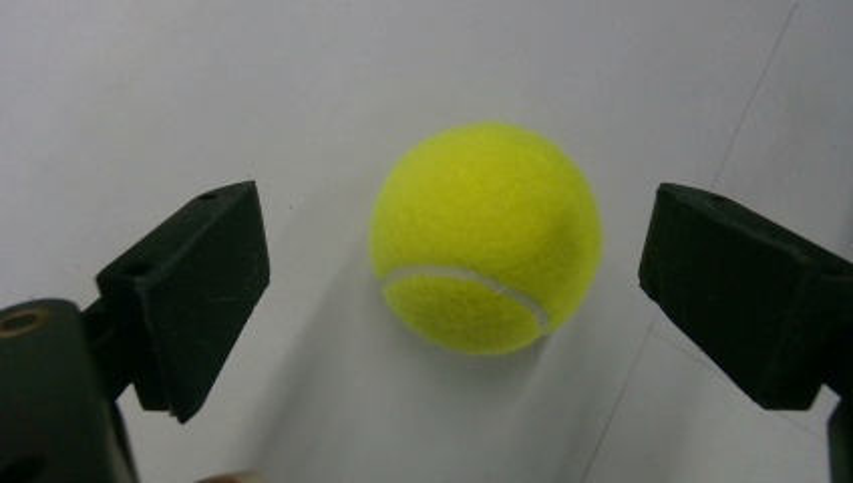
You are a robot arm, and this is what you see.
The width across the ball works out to 6 centimetres.
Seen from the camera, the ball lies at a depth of 10 centimetres.
